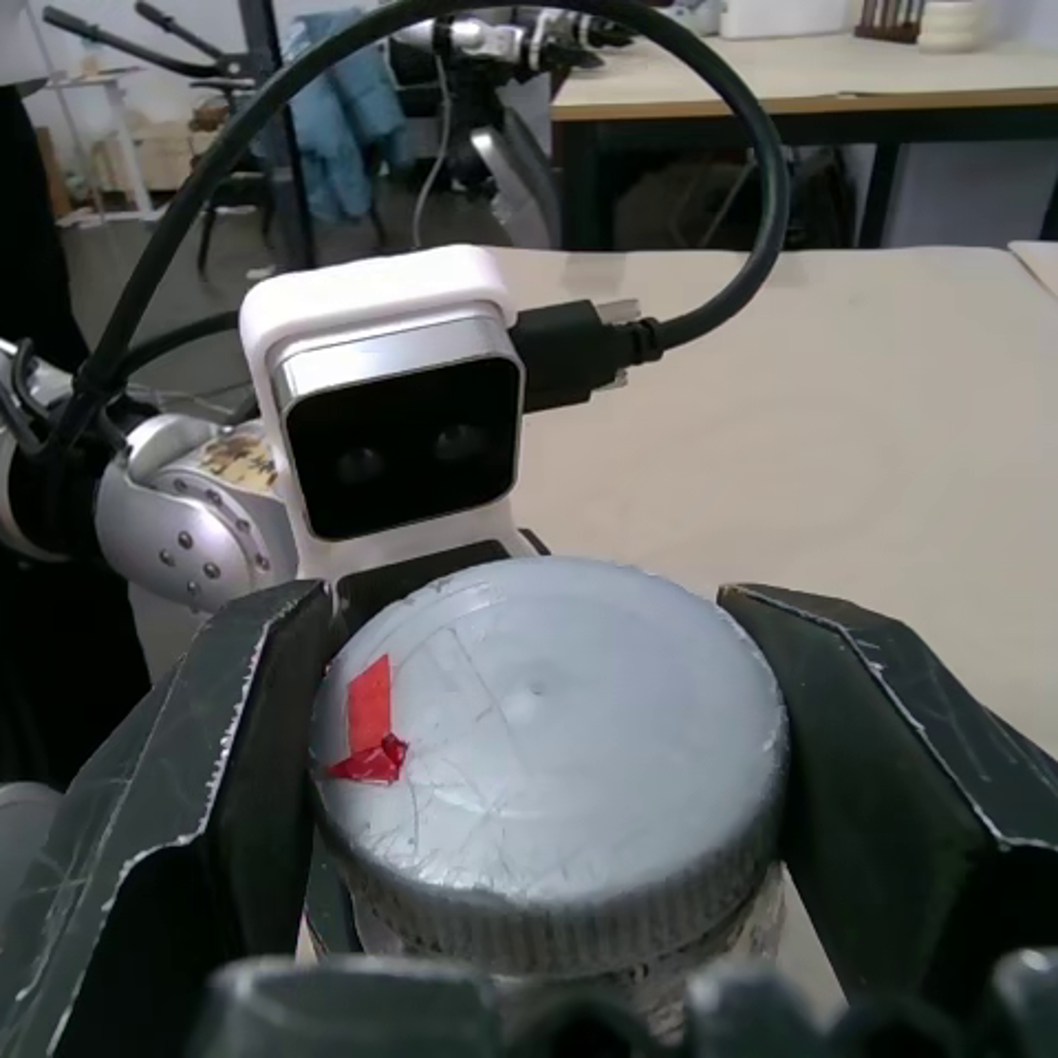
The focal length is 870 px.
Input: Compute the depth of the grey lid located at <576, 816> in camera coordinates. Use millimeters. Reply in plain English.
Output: Relative to the camera, the grey lid located at <576, 816> sits at a depth of 75 mm.
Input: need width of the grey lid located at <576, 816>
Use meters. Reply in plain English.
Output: In reality, the grey lid located at <576, 816> is 0.044 m wide.
